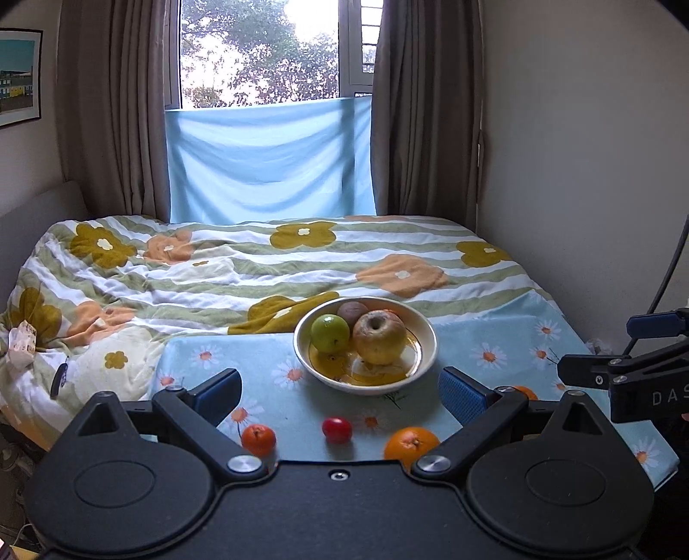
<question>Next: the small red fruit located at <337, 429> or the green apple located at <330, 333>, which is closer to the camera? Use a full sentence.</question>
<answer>Of the small red fruit located at <337, 429> and the green apple located at <330, 333>, the shallower in depth is the small red fruit.</answer>
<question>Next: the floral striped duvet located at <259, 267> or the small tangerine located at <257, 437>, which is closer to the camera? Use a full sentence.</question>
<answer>Of the floral striped duvet located at <259, 267> and the small tangerine located at <257, 437>, the shallower in depth is the small tangerine.</answer>
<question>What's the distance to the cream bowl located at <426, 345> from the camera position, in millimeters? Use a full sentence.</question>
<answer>From the viewpoint of this photo, the cream bowl located at <426, 345> is 442 millimeters away.</answer>
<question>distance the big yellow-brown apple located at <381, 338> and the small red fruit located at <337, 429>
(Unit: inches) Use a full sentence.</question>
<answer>The small red fruit located at <337, 429> lies at a distance from the big yellow-brown apple located at <381, 338> of about 5.0 inches.</answer>
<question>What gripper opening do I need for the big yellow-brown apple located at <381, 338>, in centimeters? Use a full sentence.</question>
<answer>In reality, the big yellow-brown apple located at <381, 338> is 7.0 centimeters wide.</answer>
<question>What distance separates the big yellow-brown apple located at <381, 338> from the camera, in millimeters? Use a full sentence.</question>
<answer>The big yellow-brown apple located at <381, 338> has a depth from the camera of 394 millimeters.</answer>
